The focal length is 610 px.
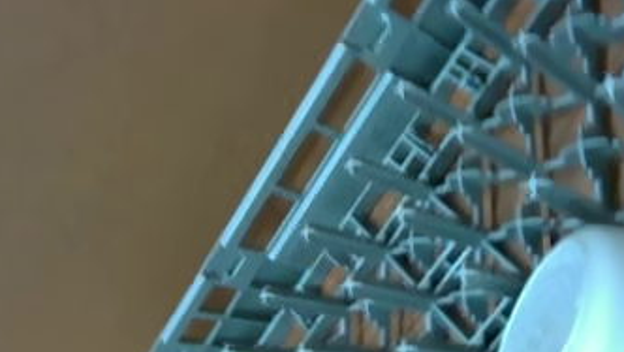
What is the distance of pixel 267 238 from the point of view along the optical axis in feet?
1.488

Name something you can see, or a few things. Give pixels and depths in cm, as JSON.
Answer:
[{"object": "dish rack", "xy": [303, 296], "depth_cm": 45.7}]

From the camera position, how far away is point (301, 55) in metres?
0.466

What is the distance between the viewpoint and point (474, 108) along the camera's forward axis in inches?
16.38

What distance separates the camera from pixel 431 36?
1.387ft

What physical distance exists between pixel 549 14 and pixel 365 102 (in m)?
0.126

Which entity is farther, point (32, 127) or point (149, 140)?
point (149, 140)

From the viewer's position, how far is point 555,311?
0.256 meters

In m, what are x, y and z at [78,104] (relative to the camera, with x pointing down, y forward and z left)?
(-0.047, 0.402, 0.156)

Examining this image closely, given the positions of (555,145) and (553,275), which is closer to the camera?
(553,275)

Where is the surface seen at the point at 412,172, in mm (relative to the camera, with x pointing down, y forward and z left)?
(-2, 442, -71)

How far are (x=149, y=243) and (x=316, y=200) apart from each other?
0.475 ft

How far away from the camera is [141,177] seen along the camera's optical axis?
0.454 m

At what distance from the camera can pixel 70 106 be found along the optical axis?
401 millimetres

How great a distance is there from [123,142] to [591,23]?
0.308 meters

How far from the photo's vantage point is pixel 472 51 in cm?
43.0

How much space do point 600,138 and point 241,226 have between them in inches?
9.21

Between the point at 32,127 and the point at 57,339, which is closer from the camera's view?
the point at 32,127
